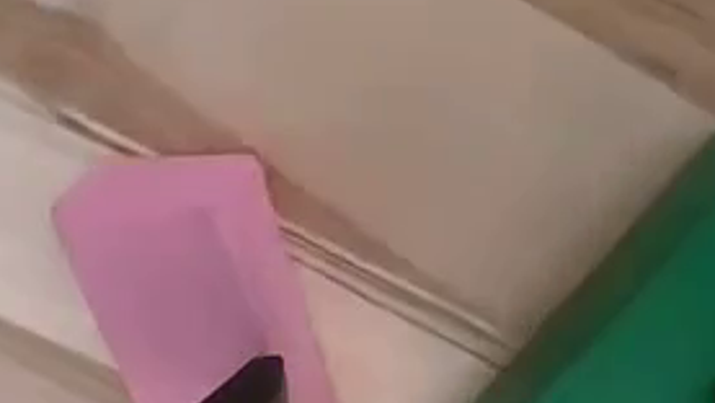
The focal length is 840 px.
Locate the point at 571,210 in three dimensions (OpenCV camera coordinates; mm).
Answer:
(28, 1, 107)

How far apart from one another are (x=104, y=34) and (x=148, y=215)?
0.023 metres

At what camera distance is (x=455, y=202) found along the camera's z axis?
111mm

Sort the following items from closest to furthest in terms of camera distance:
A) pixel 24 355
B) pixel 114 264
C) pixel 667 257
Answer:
pixel 667 257, pixel 114 264, pixel 24 355

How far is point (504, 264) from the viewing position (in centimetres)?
11.3

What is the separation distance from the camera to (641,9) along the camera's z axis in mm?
92

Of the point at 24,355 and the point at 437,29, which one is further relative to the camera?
the point at 24,355

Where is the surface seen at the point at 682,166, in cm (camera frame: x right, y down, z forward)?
(4.0, -0.4, 10.0)

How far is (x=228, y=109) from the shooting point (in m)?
0.112

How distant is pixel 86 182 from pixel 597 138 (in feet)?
0.219

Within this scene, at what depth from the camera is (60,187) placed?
0.409ft

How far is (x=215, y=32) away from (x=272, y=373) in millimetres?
42

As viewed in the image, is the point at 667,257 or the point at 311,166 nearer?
the point at 667,257

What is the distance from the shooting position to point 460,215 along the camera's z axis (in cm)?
11.1

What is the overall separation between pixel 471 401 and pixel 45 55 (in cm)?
7.6

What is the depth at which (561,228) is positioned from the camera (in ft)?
0.356

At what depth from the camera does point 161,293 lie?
11.3 cm
